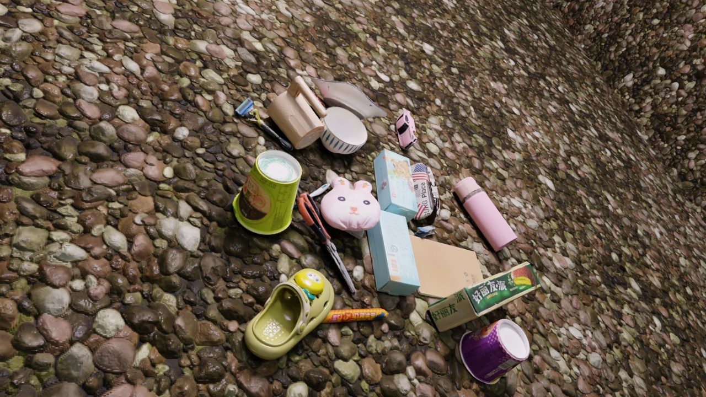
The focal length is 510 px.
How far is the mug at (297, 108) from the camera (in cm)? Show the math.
Edge pixels: (282, 92), (318, 138)
Physical span ≈ 12.5 cm
Apparent span = √((318 - 282)² + (138 - 92)²) = 58 px
Distance = focal length × physical span / apparent span = 510 × 12.5 / 58 = 109.9 cm
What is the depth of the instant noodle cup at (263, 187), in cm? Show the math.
Edge pixels: (291, 155), (250, 231)
Physical span ≈ 15.2 cm
Apparent span = √((291 - 250)² + (231 - 155)²) = 86 px
Distance = focal length × physical span / apparent span = 510 × 15.2 / 86 = 90.1 cm
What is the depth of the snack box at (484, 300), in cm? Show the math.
Edge pixels: (432, 320), (535, 273)
Physical span ≈ 23.5 cm
Apparent span = √((535 - 432)² + (320 - 273)²) = 113 px
Distance = focal length × physical span / apparent span = 510 × 23.5 / 113 = 106.1 cm
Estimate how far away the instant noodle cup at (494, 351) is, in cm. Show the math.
Edge pixels: (464, 364), (528, 339)
Physical span ≈ 13.6 cm
Apparent span = √((528 - 464)² + (364 - 339)²) = 69 px
Distance = focal length × physical span / apparent span = 510 × 13.6 / 69 = 100.5 cm
